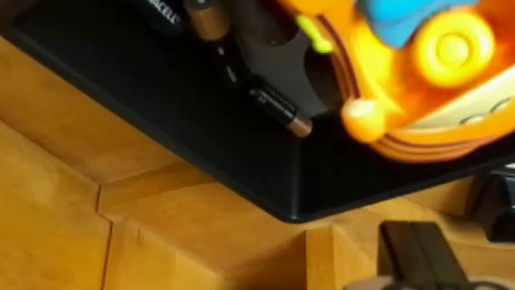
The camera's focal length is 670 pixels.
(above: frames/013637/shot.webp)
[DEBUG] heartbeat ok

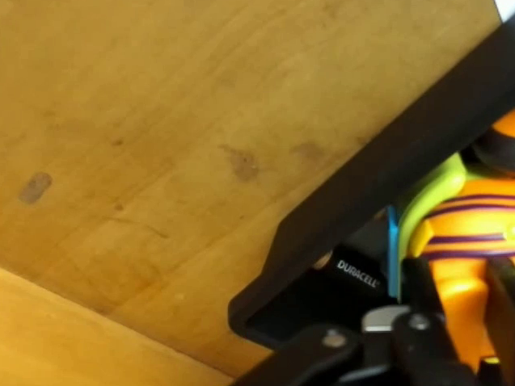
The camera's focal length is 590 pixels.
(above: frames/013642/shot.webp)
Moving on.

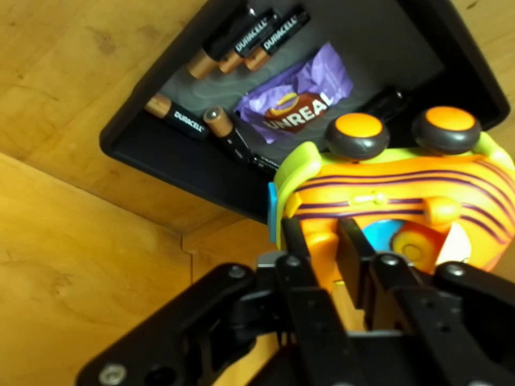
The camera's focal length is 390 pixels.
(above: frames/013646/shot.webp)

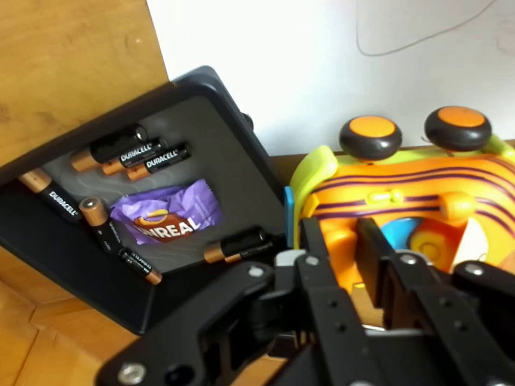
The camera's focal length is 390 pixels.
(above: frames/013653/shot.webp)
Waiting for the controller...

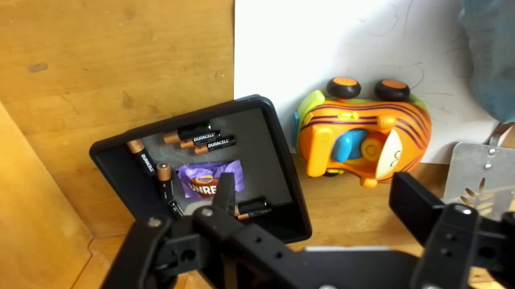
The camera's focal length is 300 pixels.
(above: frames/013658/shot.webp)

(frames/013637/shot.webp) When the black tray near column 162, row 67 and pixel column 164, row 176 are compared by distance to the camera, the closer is the black tray near column 162, row 67.
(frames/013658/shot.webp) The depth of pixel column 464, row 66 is 26.0 cm.
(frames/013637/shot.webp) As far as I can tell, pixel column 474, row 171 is 27.2 cm from the camera.
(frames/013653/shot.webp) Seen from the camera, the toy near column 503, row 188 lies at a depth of 16.0 cm.
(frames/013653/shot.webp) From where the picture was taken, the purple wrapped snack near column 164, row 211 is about 26.0 cm away.
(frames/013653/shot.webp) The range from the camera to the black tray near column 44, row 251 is 26.0 cm.
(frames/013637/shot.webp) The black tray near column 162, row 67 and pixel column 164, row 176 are 11.7 cm apart.
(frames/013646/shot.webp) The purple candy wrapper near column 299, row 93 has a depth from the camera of 23.0 cm.
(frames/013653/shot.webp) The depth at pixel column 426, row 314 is 9.3 cm.
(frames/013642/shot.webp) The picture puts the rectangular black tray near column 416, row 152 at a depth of 15.6 cm.
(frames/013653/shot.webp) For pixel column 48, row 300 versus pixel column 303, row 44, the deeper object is pixel column 48, row 300.
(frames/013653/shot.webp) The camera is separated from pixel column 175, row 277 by 33.3 cm.
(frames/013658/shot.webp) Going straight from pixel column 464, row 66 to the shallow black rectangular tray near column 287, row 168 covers 18.0 cm.
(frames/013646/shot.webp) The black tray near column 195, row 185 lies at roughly 25.3 cm from the camera.
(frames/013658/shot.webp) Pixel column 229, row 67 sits 26.7 cm from the camera.
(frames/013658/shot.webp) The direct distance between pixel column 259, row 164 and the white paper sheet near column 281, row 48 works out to 12.3 cm.
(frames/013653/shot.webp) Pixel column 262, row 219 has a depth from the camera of 29.1 cm.
